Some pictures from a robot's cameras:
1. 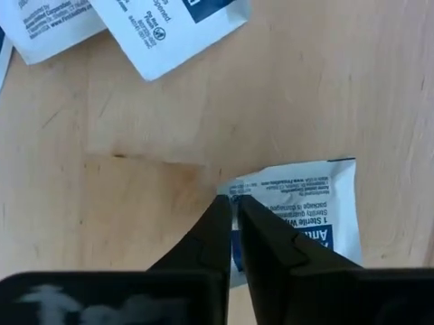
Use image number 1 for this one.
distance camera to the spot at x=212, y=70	83 millimeters
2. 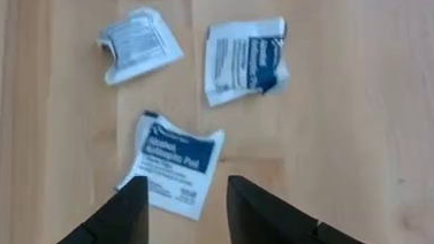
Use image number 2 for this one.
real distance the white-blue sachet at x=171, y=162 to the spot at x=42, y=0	139 millimeters
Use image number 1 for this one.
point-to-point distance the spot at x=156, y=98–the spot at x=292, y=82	39 millimeters
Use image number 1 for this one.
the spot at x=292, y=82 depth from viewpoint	83 millimeters
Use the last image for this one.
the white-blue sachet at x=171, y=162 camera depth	201 millimeters
